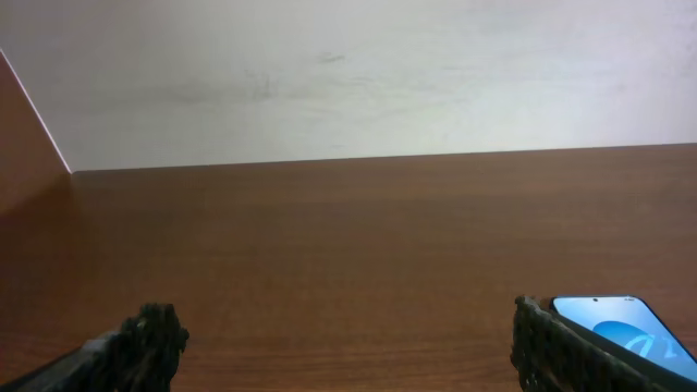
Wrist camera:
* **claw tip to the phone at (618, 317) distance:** 11.7 inches
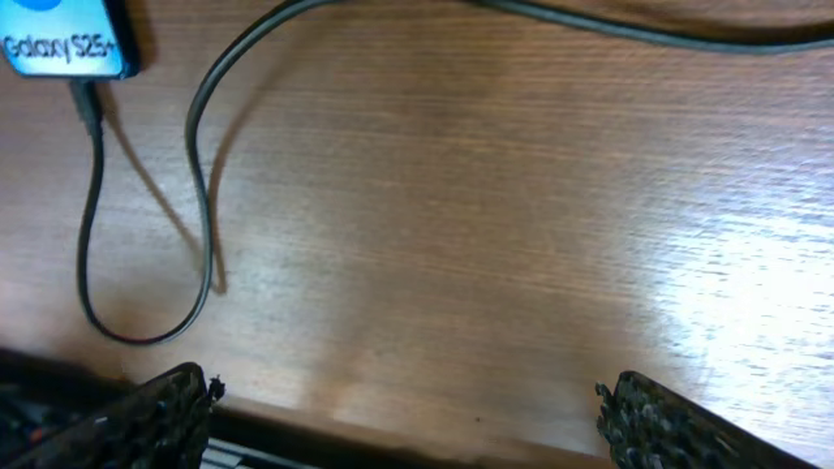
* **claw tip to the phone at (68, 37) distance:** 8.3 inches
